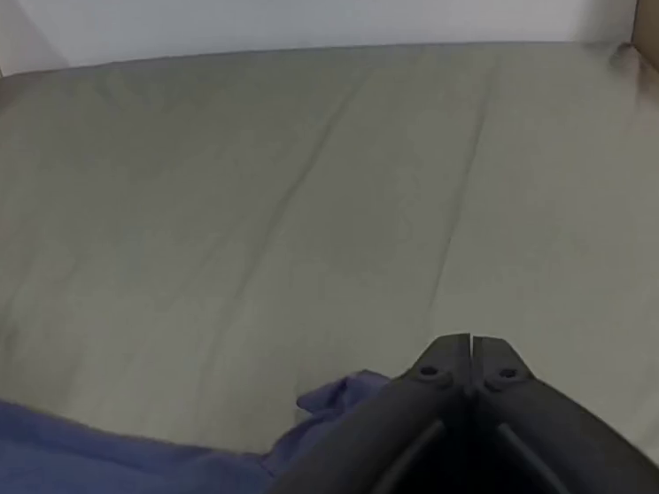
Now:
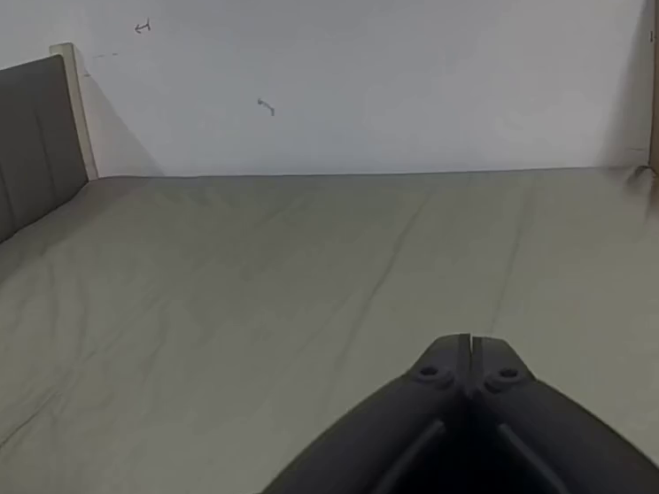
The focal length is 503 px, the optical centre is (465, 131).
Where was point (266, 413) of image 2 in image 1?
[136, 387]
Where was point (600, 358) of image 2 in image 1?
[601, 295]
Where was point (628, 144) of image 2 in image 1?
[610, 17]
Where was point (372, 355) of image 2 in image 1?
[282, 292]
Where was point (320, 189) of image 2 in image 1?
[239, 69]
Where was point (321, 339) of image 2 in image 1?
[215, 269]
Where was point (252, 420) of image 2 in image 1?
[119, 397]
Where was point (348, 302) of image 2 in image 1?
[256, 213]
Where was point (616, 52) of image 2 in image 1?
out of view
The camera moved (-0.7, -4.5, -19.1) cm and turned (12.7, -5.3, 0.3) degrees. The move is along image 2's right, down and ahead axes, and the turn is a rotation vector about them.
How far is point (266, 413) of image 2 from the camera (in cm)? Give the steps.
In image 1: (136, 387)
Lens distortion: too large to triangulate
Depth ≈ 45.6 cm
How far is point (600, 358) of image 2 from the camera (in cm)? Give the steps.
In image 1: (601, 295)
Lens distortion: too large to triangulate
Depth ≈ 54.0 cm
